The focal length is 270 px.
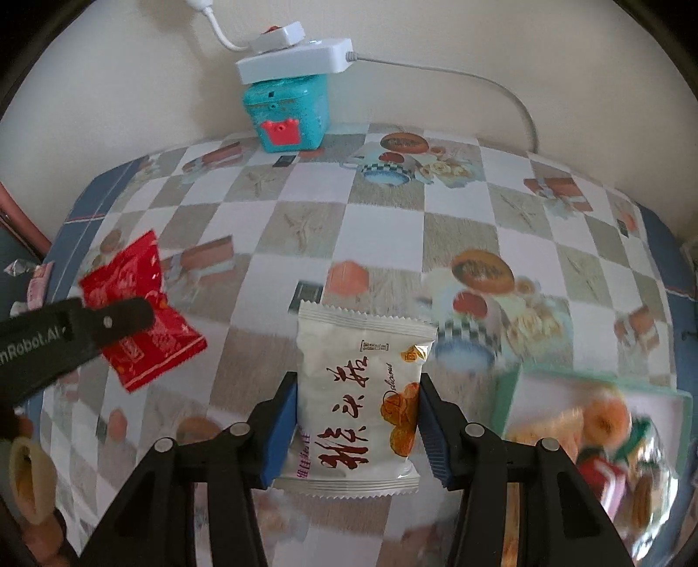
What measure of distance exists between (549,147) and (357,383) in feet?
1.24

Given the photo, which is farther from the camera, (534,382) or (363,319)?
(534,382)

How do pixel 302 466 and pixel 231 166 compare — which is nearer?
pixel 302 466

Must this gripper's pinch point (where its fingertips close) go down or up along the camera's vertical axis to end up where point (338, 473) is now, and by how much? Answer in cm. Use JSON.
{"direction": "down", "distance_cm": 3.1}

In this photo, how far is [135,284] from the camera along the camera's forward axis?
0.395 ft

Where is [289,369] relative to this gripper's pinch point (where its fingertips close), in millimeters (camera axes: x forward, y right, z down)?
(39, -43, 4)

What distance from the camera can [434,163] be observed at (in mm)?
242

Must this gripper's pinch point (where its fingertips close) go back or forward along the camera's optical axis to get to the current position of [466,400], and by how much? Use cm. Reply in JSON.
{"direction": "forward", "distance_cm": 2.5}

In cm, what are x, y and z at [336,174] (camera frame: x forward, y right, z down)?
(24.0, -1.7, -13.0)

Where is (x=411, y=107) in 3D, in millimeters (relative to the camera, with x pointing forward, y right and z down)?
(251, 69, -239)

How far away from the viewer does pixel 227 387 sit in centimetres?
16.6

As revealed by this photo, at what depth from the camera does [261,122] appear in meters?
0.22

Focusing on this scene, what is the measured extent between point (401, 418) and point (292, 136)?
0.28 meters

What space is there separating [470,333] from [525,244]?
106 millimetres

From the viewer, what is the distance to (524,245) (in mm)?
197

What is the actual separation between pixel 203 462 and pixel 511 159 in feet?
1.20

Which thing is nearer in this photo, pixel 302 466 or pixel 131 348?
pixel 302 466

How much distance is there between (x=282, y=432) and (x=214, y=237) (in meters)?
0.20

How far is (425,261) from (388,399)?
4.82 inches

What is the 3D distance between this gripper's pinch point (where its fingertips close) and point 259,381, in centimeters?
7.5

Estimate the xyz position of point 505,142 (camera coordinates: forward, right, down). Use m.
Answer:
(0.254, 0.194, -0.210)

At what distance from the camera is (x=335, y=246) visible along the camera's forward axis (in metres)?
0.20

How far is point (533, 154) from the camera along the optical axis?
242 mm

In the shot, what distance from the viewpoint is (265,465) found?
2.59 inches

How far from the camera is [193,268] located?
207 millimetres

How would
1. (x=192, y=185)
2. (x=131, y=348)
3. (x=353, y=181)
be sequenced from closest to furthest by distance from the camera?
1. (x=131, y=348)
2. (x=353, y=181)
3. (x=192, y=185)

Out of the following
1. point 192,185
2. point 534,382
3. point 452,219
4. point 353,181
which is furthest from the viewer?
point 192,185
